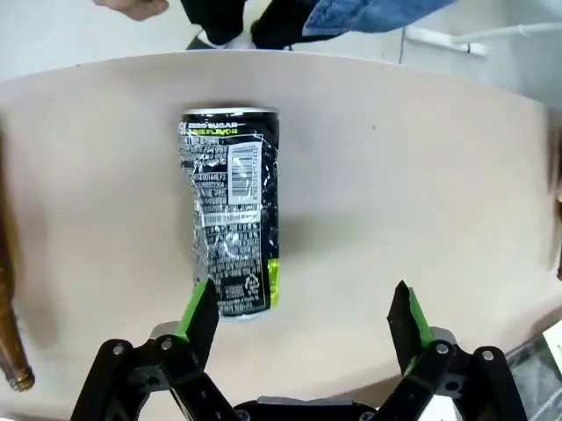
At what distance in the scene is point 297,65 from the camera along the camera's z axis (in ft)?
0.571

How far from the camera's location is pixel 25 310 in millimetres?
164

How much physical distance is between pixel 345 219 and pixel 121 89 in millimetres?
166

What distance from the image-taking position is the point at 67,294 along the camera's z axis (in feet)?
0.564

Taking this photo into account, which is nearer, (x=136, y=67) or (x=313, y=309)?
(x=136, y=67)

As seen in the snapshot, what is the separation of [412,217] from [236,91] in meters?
0.156

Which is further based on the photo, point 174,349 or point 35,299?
point 35,299

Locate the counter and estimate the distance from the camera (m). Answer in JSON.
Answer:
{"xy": [421, 193], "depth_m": 0.227}

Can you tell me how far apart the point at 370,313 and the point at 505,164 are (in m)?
0.189

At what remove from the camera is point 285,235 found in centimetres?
20.3

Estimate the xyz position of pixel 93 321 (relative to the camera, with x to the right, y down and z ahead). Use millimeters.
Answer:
(-132, 64, 181)

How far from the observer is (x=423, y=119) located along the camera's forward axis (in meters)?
0.210

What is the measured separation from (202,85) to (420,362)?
0.572 ft

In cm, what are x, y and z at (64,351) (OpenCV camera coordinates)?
(-16.2, 9.1, 17.9)

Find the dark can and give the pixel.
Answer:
(229, 211)

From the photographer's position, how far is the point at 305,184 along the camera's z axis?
7.82 inches

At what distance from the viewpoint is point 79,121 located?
0.498 feet

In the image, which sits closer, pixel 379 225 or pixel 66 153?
pixel 66 153

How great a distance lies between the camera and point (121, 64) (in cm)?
14.9
